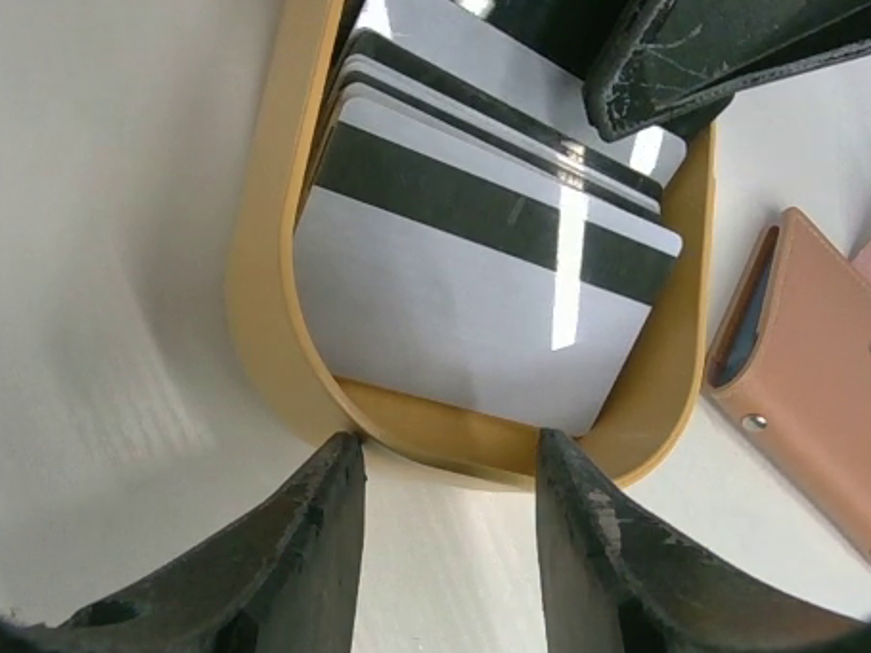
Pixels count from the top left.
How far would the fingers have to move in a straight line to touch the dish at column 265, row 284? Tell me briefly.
roughly 44 mm
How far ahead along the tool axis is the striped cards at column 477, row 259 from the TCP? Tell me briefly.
Roughly 43 mm.
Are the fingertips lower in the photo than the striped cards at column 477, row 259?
Yes.
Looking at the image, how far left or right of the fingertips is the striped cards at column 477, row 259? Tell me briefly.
I'd say 6 mm right.
